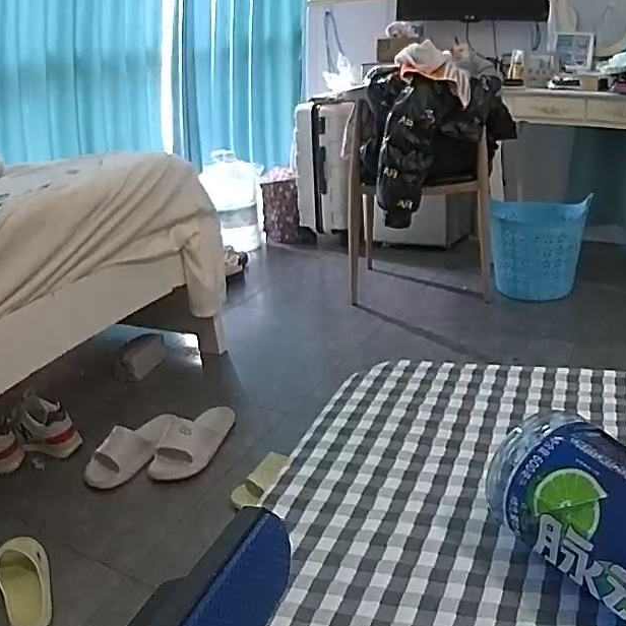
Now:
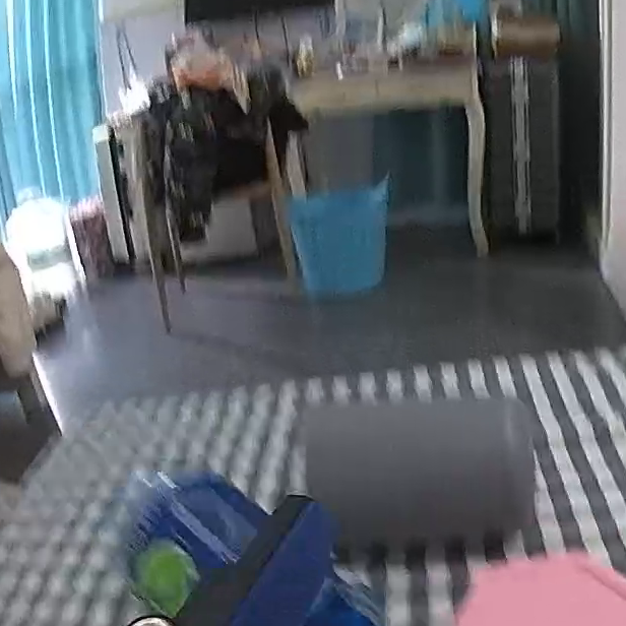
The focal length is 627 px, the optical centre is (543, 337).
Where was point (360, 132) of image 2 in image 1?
[558, 147]
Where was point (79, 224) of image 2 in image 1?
[269, 189]
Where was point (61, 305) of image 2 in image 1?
[242, 262]
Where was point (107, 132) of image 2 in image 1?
[310, 107]
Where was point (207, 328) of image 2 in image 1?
[393, 309]
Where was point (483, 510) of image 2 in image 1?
out of view
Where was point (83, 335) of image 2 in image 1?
[259, 294]
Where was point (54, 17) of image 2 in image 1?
out of view
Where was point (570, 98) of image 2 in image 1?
out of view
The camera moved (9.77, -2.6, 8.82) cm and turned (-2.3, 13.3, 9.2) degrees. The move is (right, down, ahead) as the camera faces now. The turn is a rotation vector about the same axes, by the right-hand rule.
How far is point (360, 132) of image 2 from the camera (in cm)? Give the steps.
Match in image 1: (558, 147)
Lens distortion: too large to triangulate
Depth by eye ≈ 246.3 cm
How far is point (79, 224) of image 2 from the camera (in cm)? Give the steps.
Match in image 1: (269, 189)
Lens distortion: too large to triangulate
Depth by eye ≈ 221.3 cm
